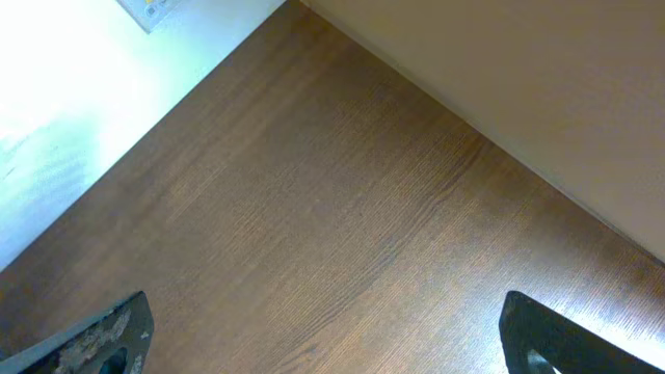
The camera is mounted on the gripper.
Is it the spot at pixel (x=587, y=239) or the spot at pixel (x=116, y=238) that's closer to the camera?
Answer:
The spot at pixel (x=587, y=239).
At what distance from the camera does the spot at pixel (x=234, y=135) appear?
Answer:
Approx. 0.529 m.
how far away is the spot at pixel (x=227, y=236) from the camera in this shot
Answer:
Approx. 0.489 m.
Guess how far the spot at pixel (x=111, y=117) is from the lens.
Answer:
Approx. 0.481 m.
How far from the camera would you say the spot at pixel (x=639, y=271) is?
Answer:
Approx. 0.420 m.
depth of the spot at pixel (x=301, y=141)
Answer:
Approx. 0.514 m.
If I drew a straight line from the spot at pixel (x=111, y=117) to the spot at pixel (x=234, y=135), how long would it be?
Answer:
Approx. 0.172 m.
